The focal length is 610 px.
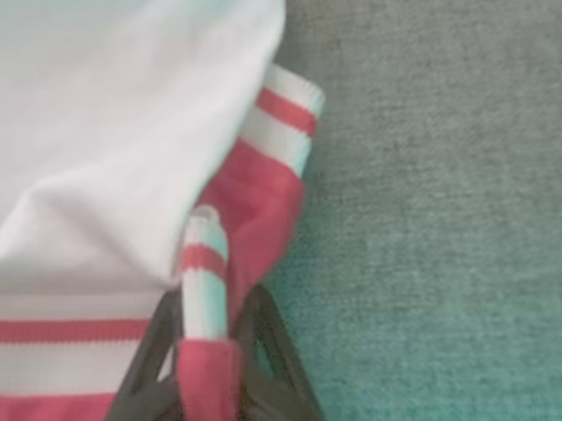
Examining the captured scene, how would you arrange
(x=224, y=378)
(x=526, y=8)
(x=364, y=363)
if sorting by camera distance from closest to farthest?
(x=224, y=378)
(x=364, y=363)
(x=526, y=8)

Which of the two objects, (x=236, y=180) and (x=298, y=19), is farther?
(x=298, y=19)

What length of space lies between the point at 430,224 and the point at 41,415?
0.071 m

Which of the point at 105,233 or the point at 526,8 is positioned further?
the point at 526,8

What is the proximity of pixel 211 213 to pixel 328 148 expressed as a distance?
32 mm

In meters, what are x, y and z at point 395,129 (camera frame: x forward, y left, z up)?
(0.116, -0.021, 0.015)

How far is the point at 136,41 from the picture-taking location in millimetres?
114

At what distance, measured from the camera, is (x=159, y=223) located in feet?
0.302

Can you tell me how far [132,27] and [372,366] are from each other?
2.95 inches

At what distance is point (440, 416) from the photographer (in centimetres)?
9.2

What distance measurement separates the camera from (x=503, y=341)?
3.78 inches

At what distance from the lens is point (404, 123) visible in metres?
0.117

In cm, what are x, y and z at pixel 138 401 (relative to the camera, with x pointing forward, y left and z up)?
(7.2, 1.8, -2.4)

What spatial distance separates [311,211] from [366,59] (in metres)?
0.035

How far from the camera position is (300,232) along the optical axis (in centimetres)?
10.9

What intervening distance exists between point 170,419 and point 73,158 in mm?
55

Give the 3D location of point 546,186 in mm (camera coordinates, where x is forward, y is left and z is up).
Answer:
(107, -44, 4)

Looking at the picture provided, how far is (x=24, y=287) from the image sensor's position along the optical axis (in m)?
0.094

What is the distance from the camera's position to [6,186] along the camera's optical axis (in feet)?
0.341

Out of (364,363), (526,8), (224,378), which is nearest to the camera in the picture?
(224,378)

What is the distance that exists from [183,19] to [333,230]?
48mm

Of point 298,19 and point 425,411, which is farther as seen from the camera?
point 298,19

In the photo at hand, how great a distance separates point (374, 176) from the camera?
0.368ft
